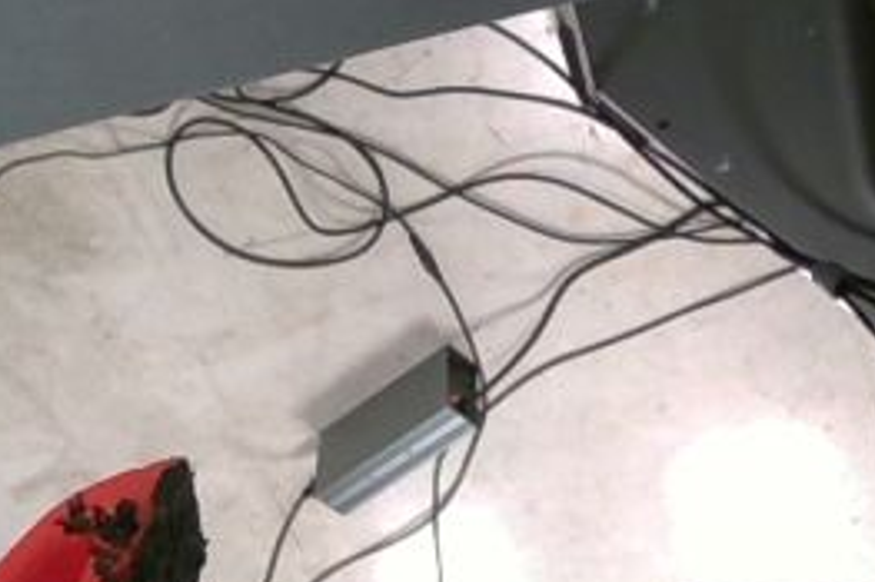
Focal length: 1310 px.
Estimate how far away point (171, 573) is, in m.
0.089
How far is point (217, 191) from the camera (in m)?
1.399
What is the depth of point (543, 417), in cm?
166.5
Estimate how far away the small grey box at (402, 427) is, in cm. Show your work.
Physical size ≈ 23.9 cm
Opposite edges: (313, 487), (474, 380)
Size in the image = √((474 - 313)² + (487 - 380)²) = 193 px
Depth = focal length × physical size / size in the image = 1310 × 23.9 / 193 = 162.2 cm
